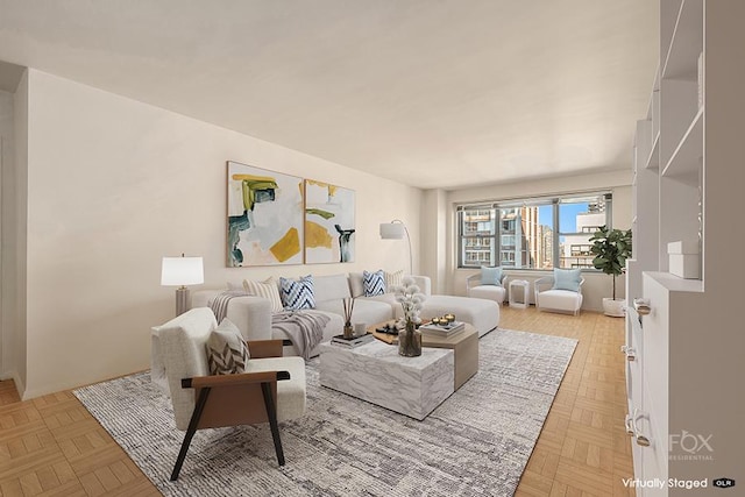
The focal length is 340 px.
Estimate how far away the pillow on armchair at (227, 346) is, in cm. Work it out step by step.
Opposite edges: (226, 317), (226, 375)
Physical size: about 32.3 cm
Apparent size = 375 - 317 = 58 px
Depth = focal length * physical size / apparent size = 340 * 32.3 / 58 = 189.3 cm
